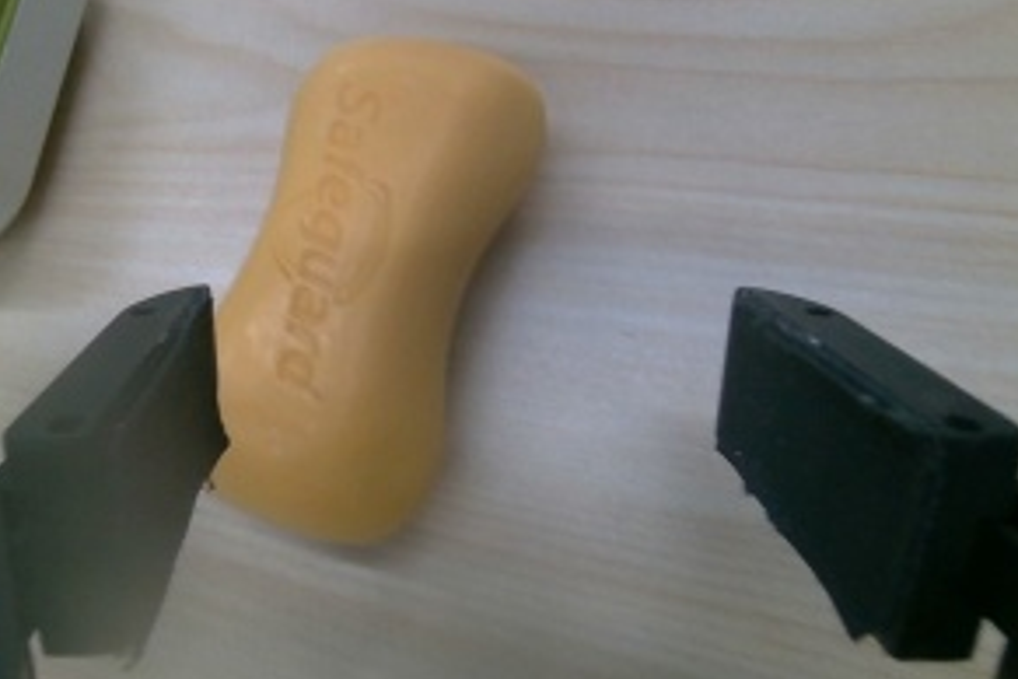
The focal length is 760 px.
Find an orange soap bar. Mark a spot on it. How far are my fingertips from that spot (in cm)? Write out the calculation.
Where the fingertips would meet: at (461, 330), depth ≈ 11.2 cm
Orange soap bar: at (414, 138), depth ≈ 13.3 cm
Forward = object depth − fingertip depth = 13.3 − 11.2 = 2.1 cm
Right of the fingertips ≈ -0.6 cm
Down from the fingertips ≈ -3.2 cm
Total distance = √(forward² + right² + down²) = √(2.1² + (-0.6)² + (-3.2)²) = 3.9 cm
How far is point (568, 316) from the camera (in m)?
0.147
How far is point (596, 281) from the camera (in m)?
0.147
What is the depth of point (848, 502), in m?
0.075
